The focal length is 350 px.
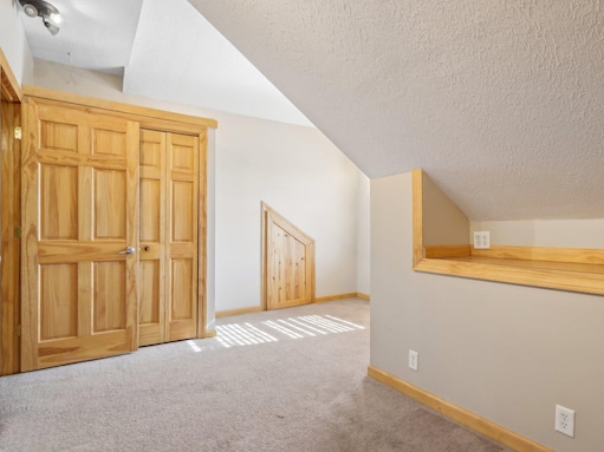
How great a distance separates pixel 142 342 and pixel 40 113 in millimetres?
2028

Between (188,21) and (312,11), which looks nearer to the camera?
(312,11)

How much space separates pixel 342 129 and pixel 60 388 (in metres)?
2.53

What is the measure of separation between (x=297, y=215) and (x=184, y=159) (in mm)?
2014

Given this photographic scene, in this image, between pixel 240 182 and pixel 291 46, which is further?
pixel 240 182

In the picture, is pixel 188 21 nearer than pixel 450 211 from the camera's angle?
No

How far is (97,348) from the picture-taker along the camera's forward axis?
3.02m

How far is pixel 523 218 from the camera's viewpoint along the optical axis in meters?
2.04

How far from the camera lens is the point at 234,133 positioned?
462 centimetres

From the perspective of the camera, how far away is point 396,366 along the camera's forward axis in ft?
7.52

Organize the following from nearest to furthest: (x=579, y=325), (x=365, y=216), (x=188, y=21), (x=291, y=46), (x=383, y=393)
(x=579, y=325), (x=291, y=46), (x=383, y=393), (x=188, y=21), (x=365, y=216)

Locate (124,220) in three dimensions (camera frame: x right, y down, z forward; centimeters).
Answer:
(-149, -5, 314)

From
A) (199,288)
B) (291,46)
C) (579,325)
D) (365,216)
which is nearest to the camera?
(579,325)

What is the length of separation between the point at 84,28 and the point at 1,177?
51.7 inches

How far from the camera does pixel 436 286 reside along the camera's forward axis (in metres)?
2.02

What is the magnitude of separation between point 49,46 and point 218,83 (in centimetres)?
141

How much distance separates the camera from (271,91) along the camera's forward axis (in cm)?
390

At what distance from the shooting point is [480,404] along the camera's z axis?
176 centimetres

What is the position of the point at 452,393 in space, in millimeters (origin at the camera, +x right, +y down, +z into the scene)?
(857, 955, 1914)

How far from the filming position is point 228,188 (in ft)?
15.0

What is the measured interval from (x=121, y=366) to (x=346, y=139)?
245cm

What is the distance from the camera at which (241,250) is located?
4.65 metres

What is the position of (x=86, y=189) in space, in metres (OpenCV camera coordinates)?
(-1.72, -0.29, 2.99)
